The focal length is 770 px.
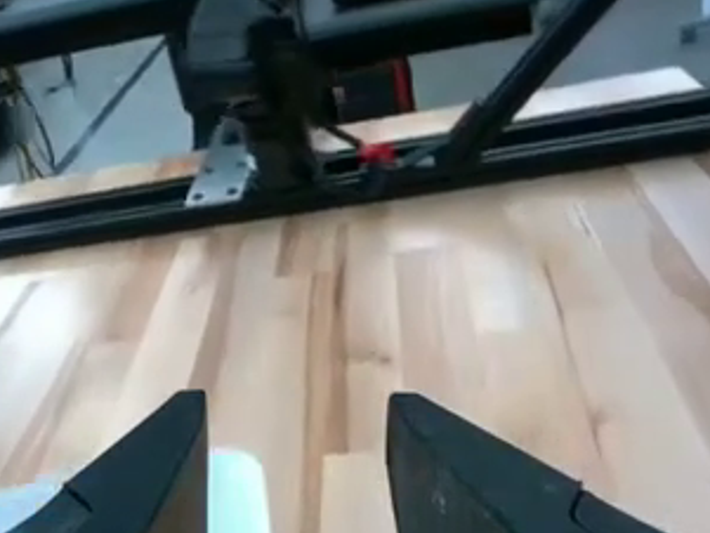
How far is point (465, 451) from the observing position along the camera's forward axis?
0.087 metres

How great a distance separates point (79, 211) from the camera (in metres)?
0.686

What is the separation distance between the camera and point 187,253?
24.01 inches

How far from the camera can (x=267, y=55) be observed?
56.8cm

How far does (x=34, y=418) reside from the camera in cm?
45.4

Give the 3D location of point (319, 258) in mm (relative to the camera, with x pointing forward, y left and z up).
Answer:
(569, 28, 6)

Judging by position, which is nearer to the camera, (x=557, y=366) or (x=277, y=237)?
(x=557, y=366)

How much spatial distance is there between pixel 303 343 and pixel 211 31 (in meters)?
0.253

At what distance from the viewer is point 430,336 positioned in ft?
1.545

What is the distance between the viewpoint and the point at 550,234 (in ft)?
1.798

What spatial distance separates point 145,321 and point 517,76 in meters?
0.322

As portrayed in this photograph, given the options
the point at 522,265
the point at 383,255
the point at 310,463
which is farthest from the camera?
the point at 383,255

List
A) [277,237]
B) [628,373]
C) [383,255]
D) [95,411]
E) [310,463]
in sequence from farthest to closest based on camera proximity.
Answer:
[277,237]
[383,255]
[95,411]
[628,373]
[310,463]

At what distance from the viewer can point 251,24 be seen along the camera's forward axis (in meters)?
0.558

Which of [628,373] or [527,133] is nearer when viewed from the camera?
[628,373]

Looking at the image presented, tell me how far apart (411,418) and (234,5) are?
0.519m

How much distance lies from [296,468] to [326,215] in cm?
27.3

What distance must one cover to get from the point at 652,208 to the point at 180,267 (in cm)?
34.0

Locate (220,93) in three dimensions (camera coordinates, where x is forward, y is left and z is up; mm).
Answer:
(583, 104, 133)

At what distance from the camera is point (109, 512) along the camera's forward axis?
66 mm

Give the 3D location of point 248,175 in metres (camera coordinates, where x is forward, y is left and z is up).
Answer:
(0.658, 0.093, 0.078)

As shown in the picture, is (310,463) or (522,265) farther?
(522,265)

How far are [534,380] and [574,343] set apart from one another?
39mm
